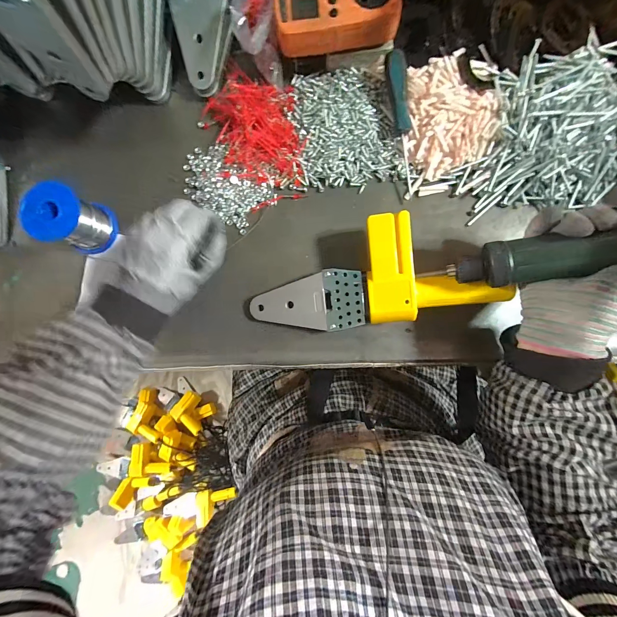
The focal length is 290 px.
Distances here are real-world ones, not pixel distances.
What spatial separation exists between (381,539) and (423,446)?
0.09 m

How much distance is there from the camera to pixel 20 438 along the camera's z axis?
0.742ft

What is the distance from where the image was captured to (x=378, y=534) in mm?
194

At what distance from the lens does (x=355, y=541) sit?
0.19 metres

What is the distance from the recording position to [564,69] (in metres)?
0.33

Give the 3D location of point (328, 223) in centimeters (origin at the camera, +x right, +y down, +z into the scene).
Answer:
(2.5, -10.5, 36.1)

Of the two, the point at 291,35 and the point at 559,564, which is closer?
the point at 559,564

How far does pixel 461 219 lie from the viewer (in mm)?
350

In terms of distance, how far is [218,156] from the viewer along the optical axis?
361 millimetres

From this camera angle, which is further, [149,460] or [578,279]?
[149,460]

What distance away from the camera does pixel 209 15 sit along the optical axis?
0.33 metres

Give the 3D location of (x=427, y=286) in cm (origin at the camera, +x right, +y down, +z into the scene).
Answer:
(12.7, -2.4, 31.1)

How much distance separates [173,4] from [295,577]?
53.9 centimetres

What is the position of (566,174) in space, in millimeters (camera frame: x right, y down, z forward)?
(294, -153, 331)

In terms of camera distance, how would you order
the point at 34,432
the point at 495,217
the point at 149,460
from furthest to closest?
the point at 149,460 > the point at 495,217 > the point at 34,432

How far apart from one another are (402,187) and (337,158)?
8.7 cm

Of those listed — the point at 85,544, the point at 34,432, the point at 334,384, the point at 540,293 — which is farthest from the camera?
the point at 85,544

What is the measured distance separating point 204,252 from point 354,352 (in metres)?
0.20

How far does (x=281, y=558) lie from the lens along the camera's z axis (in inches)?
6.74

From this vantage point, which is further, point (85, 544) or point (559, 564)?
point (85, 544)

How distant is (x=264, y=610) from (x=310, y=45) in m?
0.47

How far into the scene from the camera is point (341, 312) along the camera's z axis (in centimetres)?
32.8

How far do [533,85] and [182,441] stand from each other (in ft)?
4.26
